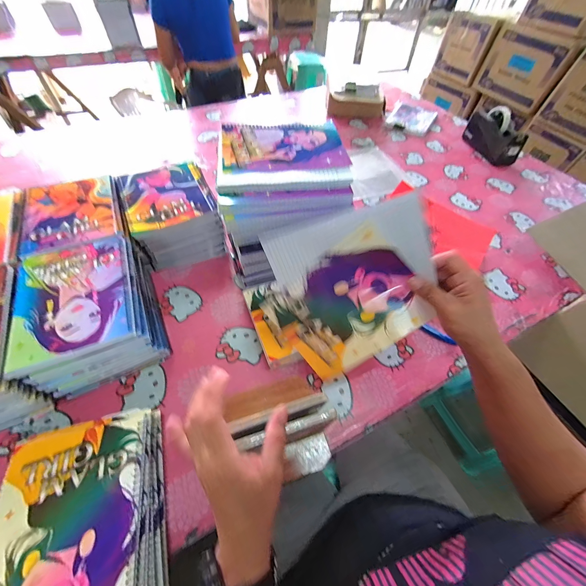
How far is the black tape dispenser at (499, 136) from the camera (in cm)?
87.1
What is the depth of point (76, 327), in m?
0.382
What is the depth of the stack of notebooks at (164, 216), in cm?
57.6
